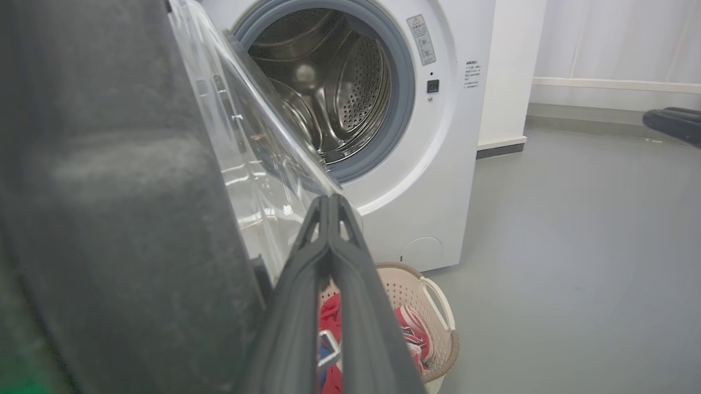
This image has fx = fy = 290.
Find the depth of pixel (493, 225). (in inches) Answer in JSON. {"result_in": 35.9}
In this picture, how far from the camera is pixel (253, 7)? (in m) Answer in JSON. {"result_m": 0.401}
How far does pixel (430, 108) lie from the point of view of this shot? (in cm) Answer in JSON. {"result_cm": 53.2}
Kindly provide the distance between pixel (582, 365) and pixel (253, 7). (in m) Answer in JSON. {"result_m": 0.850}
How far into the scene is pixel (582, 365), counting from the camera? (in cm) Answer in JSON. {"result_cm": 53.9}
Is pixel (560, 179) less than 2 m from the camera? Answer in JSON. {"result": true}
